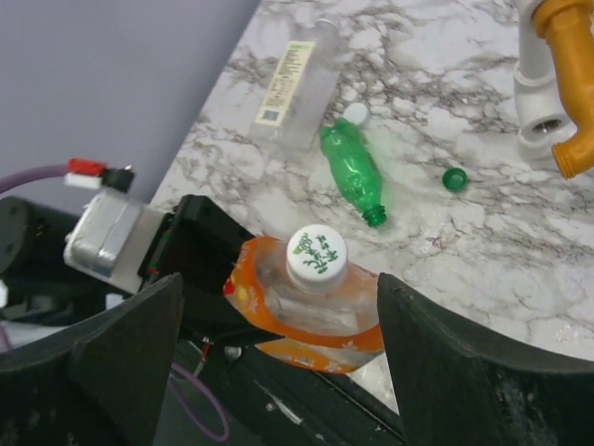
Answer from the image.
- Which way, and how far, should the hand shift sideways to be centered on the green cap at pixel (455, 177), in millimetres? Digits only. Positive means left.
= -215
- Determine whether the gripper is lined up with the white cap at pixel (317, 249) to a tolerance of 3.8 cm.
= yes
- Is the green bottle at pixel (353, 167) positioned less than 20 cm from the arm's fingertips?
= no
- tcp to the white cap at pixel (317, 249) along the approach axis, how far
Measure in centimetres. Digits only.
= 3.0
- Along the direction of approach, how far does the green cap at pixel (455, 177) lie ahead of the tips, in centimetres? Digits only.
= 29.3
